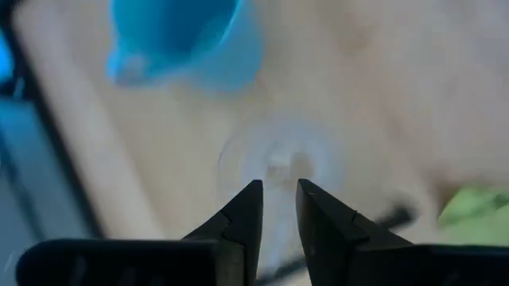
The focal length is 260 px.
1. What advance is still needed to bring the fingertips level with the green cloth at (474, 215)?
roughly 16.1 cm
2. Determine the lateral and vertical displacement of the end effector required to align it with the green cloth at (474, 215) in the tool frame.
right 24.8 cm / down 12.7 cm
